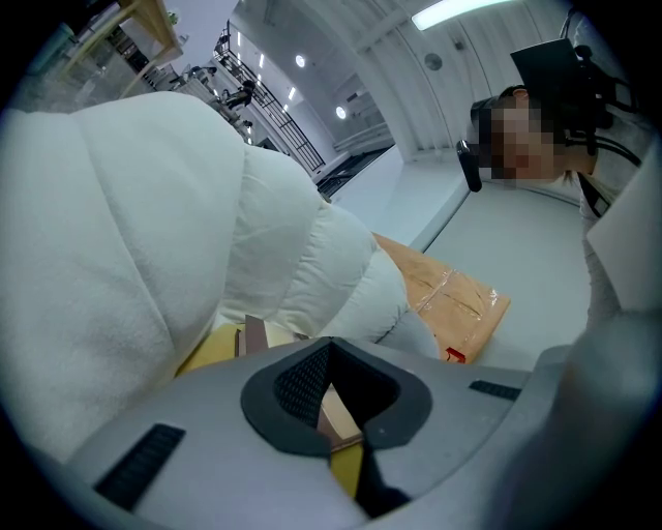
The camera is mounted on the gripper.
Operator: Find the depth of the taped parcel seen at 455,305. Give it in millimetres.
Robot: 715 mm
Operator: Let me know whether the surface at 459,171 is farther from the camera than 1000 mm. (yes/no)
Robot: yes
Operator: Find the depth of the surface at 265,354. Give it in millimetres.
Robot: 78 mm
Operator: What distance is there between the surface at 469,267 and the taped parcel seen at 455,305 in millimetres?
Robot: 457 mm
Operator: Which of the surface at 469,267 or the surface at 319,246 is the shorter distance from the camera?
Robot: the surface at 319,246
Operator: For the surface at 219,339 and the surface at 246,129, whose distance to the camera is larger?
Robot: the surface at 246,129
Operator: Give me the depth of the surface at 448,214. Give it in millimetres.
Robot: 1301 mm
